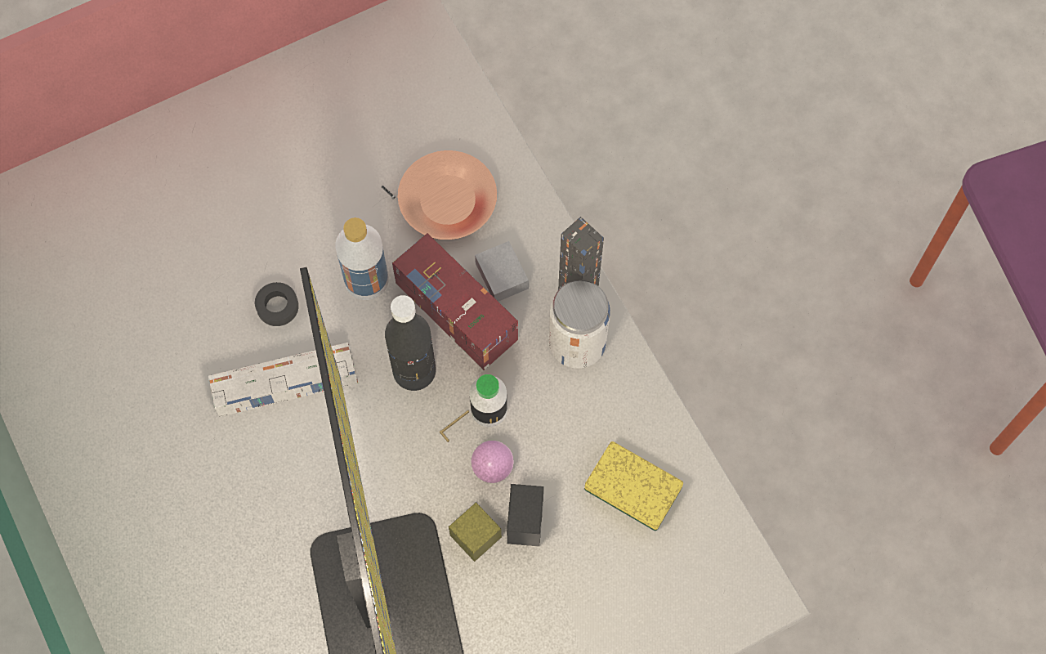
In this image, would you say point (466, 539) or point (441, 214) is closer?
point (466, 539)

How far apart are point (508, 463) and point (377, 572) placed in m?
0.285

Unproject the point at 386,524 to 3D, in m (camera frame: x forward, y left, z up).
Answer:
(2.137, 0.182, -0.262)

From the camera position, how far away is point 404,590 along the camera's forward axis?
210.4 centimetres

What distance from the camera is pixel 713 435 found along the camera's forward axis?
3.176 metres

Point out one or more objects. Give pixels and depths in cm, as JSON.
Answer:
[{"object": "box", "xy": [580, 253], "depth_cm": 208.4}, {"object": "sponge", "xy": [633, 486], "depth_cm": 214.1}]

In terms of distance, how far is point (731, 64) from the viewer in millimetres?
3489

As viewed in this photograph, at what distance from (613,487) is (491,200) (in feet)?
1.504

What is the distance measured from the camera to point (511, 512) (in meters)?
2.084

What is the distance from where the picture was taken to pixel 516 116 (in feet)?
11.290

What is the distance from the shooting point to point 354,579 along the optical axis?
6.024ft

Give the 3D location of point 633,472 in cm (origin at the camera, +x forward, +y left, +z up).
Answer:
(214.8, -14.8, -19.5)

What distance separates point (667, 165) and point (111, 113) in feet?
4.545

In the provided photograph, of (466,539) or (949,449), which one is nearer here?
(466,539)

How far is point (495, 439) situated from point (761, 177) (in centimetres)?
139.2

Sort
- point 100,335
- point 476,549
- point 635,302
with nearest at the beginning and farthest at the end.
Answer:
point 476,549, point 100,335, point 635,302

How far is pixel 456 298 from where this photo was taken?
2.190 meters

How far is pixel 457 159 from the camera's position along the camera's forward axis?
233.2cm
